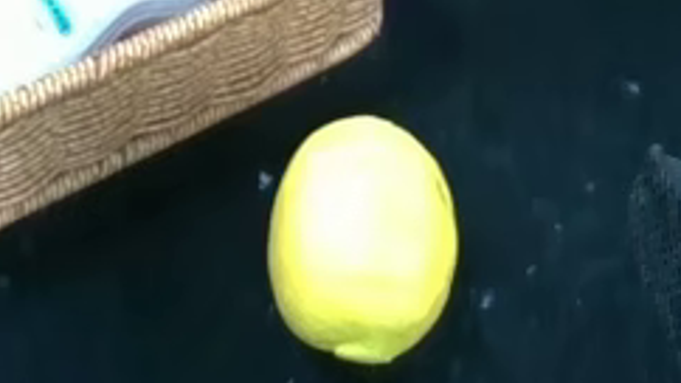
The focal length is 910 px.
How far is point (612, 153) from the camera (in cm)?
35.8
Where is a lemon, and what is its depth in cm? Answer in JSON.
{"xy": [361, 215], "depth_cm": 27.5}
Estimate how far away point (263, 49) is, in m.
0.328
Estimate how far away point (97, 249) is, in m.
0.326
